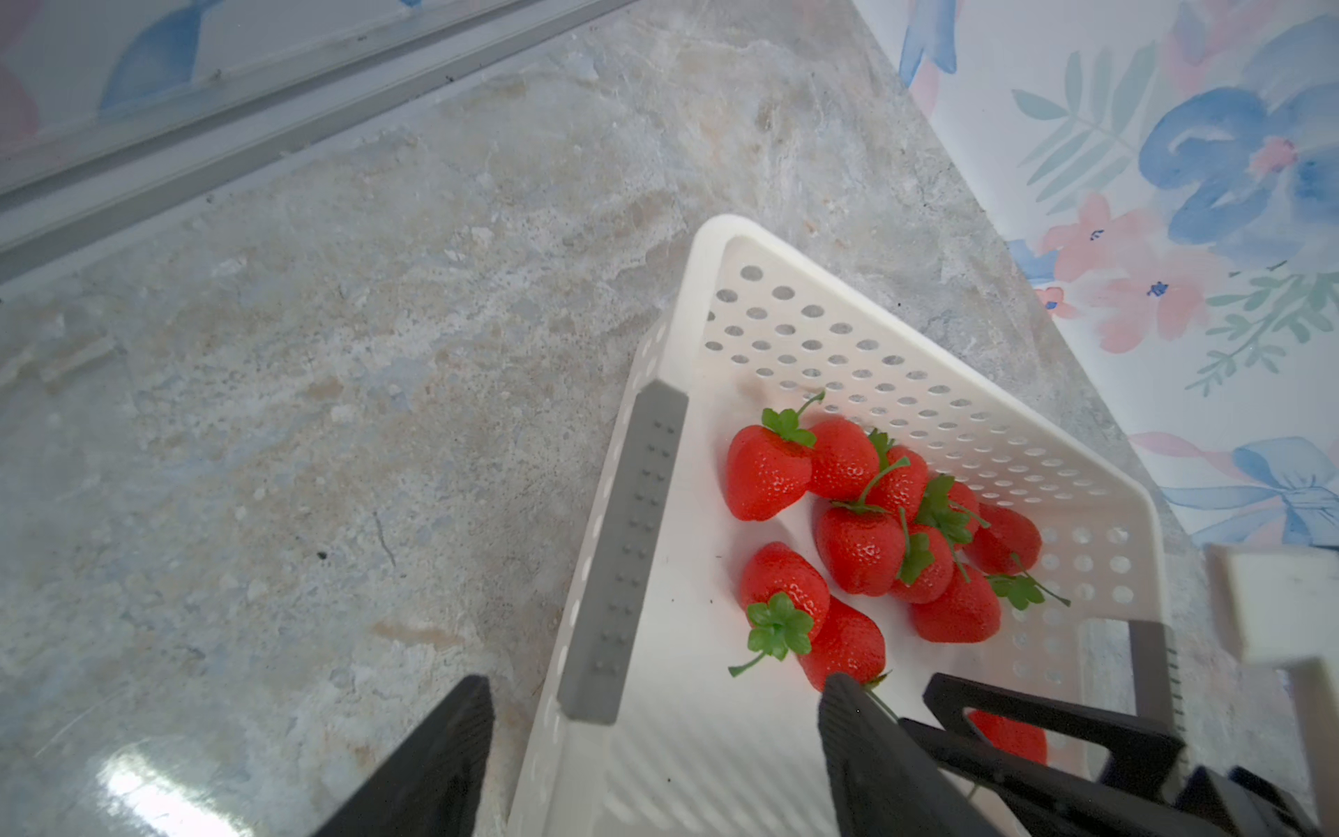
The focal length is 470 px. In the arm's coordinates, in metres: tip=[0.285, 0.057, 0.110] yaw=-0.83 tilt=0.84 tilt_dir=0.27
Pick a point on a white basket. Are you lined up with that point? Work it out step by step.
White basket: at (708, 757)
Where the gripper would land if lowered straight down: (628, 674)
Error right in the picture ≈ 0.073 m
Error up in the picture ≈ -0.052 m
Picture right, in the arm's axes = (cos(yaw), sin(yaw)) = (cos(-0.83), sin(-0.83)) = (0.675, -0.738)
Picture up, in the arm's axes = (-sin(yaw), cos(yaw)) = (0.738, 0.675)
Move = error right × picture right + error up × picture up = 0.073 × (0.675, -0.738) + (-0.052) × (0.738, 0.675) = (0.011, -0.089) m
Target = tip + move = (0.285, 0.057) + (0.011, -0.089) = (0.296, -0.032) m
Distance to move = √(0.011² + (-0.089)²) = 0.090 m
Lined up (within 0.02 m)? 0.090 ≥ 0.02, so no
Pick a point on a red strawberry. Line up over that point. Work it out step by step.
Red strawberry: at (959, 617)
Where the gripper would land if lowered straight down: (628, 674)
Error right in the picture ≈ 0.206 m
Error up in the picture ≈ -0.004 m
Picture right, in the arm's axes = (cos(yaw), sin(yaw)) = (cos(-0.83), sin(-0.83)) = (0.675, -0.738)
Picture up, in the arm's axes = (-sin(yaw), cos(yaw)) = (0.738, 0.675)
Move = error right × picture right + error up × picture up = 0.206 × (0.675, -0.738) + (-0.004) × (0.738, 0.675) = (0.136, -0.155) m
Target = tip + move = (0.285, 0.057) + (0.136, -0.155) = (0.421, -0.098) m
Distance to move = √(0.136² + (-0.155)²) = 0.206 m
Lined up to begin with (within 0.02 m)? 0.206 ≥ 0.02, so no
